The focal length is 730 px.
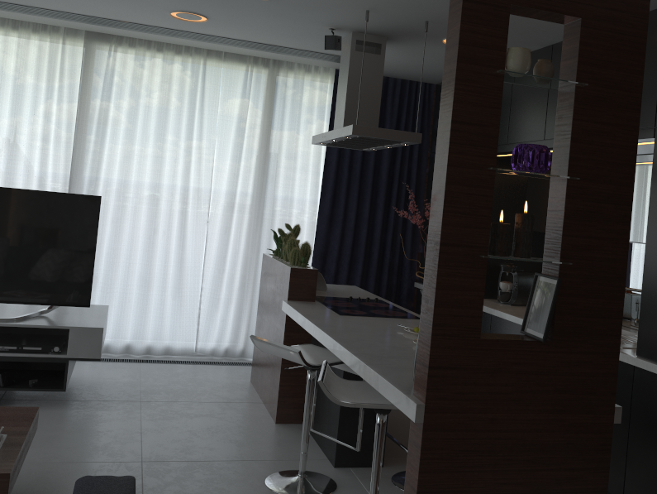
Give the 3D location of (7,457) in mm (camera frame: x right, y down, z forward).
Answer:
(-1171, 763, 2797)

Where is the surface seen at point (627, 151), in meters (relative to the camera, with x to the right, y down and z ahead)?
(1.06, -0.33, 2.52)

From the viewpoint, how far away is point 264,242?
6.29 meters

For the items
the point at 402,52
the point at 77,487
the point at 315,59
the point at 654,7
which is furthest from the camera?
the point at 315,59

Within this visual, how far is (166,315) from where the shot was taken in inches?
242

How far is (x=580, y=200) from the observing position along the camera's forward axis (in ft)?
8.17

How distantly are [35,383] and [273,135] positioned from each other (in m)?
2.79

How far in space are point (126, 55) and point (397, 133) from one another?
2.71 m

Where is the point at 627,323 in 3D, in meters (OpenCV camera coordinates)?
(1.96, 0.50, 4.76)

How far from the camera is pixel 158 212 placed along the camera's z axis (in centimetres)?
603

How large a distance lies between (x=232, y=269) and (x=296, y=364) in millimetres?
1805

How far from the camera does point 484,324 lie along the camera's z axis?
526 centimetres

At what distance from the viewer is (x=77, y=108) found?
5.83 m

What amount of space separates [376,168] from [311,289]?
2.18 m

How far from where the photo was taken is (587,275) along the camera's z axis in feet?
8.25

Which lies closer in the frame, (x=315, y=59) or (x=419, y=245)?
(x=315, y=59)

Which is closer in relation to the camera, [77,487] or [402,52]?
[77,487]

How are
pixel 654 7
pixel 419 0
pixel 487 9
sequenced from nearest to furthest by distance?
pixel 487 9
pixel 654 7
pixel 419 0

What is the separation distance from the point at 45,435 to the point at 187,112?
2.92 meters

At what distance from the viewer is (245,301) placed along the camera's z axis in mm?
6257

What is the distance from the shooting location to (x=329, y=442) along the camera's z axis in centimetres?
407

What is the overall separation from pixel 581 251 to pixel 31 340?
135 inches

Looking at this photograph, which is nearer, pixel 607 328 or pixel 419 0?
pixel 607 328
